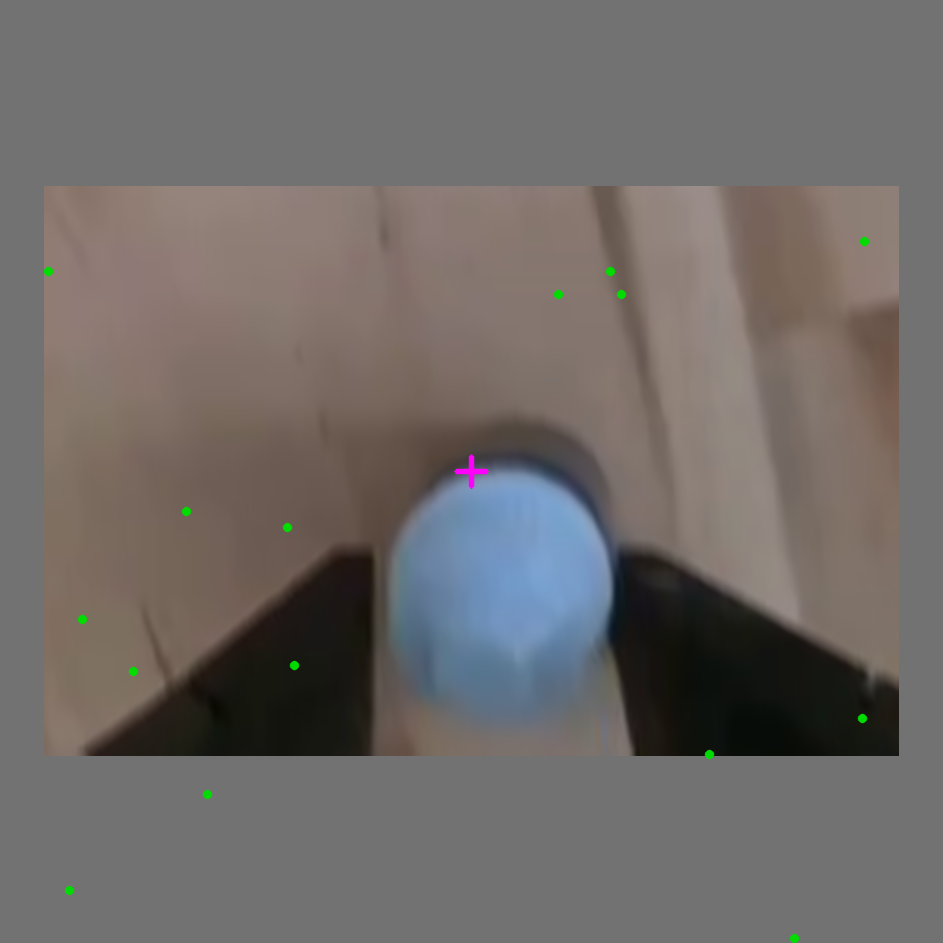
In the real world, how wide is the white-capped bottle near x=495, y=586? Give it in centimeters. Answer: 2.1 centimetres
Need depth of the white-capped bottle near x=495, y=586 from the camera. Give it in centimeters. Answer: 9.4 centimetres
